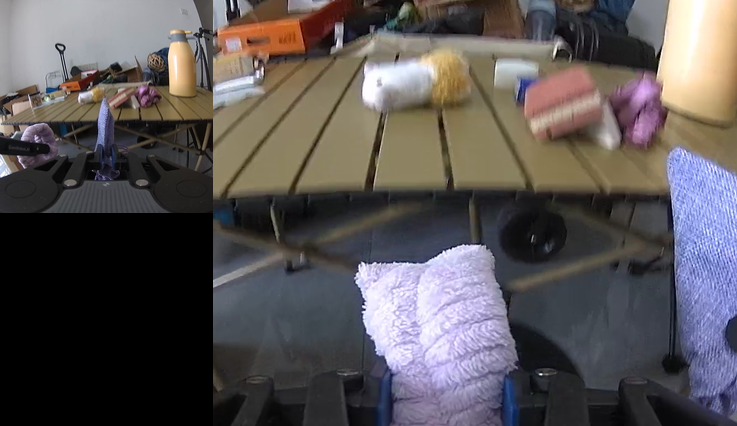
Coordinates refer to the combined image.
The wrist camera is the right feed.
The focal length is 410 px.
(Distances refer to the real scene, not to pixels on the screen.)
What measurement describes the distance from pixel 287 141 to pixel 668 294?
0.915m

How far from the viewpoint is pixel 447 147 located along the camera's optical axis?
35.9 cm

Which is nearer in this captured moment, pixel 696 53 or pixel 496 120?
pixel 496 120

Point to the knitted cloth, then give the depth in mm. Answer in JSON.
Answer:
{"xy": [732, 265], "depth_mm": 162}

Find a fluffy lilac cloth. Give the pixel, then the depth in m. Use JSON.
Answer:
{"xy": [446, 326], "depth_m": 0.114}

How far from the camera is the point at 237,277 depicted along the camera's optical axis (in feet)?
1.357

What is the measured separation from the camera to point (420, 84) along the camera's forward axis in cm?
42.0

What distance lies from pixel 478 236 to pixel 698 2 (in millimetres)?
457

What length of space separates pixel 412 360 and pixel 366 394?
20 mm

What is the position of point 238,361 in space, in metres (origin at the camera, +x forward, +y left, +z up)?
(0.685, 0.471, -0.290)

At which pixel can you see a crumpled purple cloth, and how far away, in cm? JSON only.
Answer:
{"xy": [639, 108], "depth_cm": 37.3}

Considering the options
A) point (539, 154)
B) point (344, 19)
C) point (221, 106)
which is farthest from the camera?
point (344, 19)

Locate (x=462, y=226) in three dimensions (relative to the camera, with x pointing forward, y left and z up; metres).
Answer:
(1.132, 0.034, -0.038)

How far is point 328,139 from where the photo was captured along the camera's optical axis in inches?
14.56

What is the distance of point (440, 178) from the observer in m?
0.306

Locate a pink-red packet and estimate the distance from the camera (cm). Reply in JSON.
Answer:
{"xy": [562, 103], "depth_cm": 35.9}

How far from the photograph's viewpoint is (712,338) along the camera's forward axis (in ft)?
0.554

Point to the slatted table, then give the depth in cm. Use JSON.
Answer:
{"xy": [319, 149], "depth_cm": 34.7}

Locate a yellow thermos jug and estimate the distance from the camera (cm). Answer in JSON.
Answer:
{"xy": [708, 23], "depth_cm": 46.3}

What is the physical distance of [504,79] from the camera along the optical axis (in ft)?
1.748

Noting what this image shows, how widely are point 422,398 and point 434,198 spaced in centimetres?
19.8

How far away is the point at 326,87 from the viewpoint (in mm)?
534

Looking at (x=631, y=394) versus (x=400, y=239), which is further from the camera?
(x=400, y=239)
